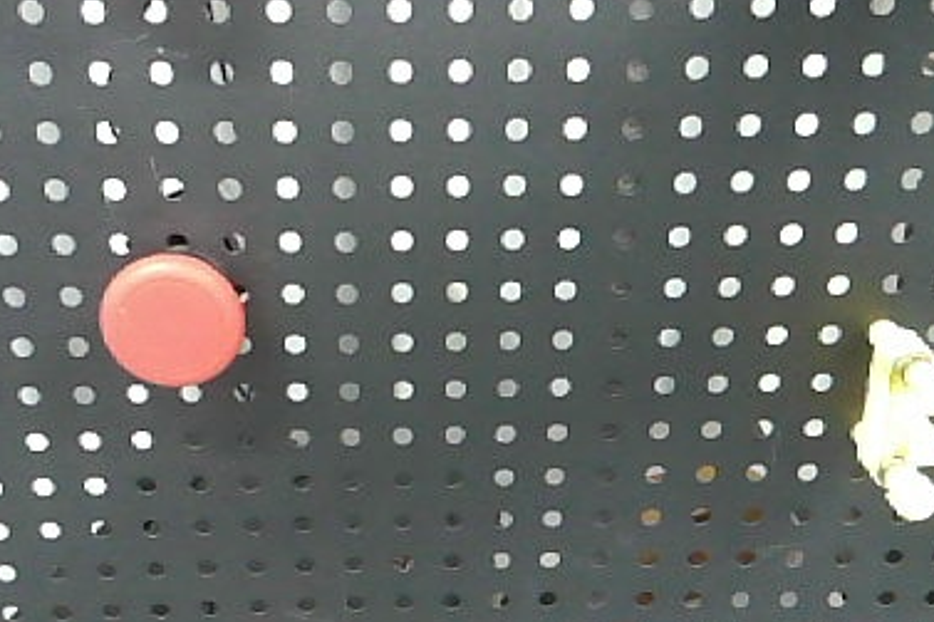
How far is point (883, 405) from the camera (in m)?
0.355
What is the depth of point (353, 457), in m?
0.375
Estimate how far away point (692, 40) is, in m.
0.323
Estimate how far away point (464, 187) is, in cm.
33.9
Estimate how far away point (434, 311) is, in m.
0.355
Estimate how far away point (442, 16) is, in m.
0.319
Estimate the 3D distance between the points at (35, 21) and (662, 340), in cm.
19.4
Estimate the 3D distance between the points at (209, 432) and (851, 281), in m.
0.195
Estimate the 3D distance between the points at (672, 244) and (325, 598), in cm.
15.8
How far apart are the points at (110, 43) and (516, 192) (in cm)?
11.6
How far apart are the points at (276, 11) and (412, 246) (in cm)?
7.4
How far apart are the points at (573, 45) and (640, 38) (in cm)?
1.8
